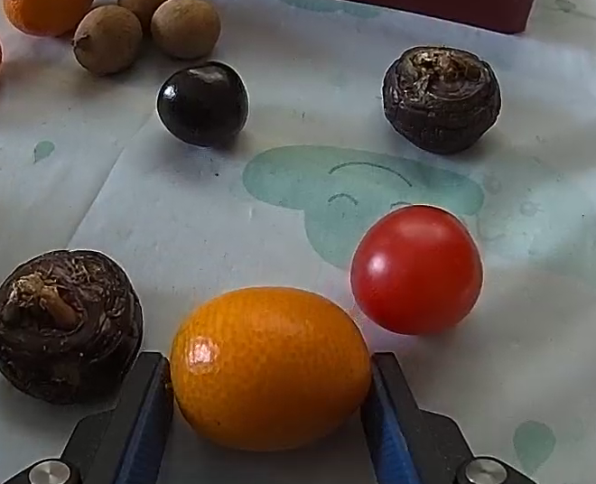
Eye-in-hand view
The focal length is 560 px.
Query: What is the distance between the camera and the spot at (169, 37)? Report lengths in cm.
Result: 17.9
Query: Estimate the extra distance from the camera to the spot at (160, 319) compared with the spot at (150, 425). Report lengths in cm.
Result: 4.4
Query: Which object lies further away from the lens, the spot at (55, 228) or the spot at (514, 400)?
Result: spot at (55, 228)
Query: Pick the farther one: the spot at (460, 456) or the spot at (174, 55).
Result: spot at (174, 55)
